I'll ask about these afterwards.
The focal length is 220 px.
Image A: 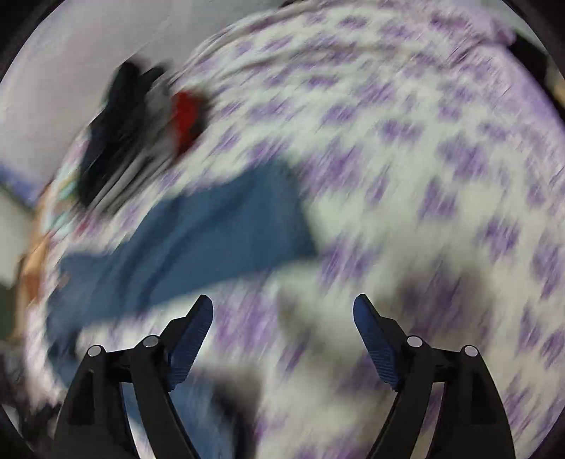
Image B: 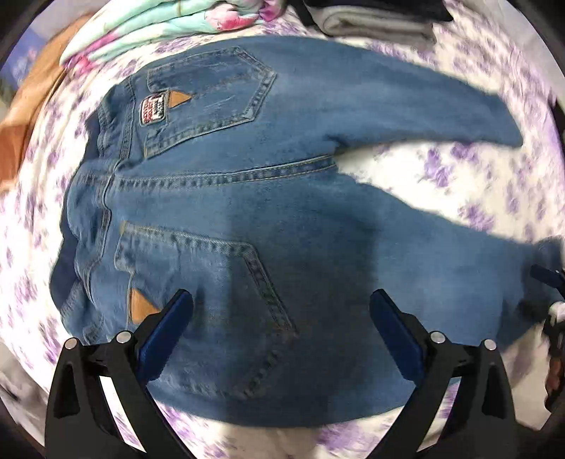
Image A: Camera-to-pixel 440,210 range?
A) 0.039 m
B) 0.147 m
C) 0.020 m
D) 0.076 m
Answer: B) 0.147 m
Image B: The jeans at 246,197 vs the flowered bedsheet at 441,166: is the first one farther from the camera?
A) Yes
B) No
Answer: B) No
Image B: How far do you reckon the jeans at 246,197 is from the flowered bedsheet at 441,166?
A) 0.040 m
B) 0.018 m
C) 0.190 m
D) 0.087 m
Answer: C) 0.190 m
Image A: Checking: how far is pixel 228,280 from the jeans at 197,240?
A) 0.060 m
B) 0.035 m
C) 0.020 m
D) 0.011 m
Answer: A) 0.060 m
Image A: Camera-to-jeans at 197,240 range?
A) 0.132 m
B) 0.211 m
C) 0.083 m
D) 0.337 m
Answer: B) 0.211 m
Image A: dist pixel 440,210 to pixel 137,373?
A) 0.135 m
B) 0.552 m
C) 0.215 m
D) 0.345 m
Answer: C) 0.215 m
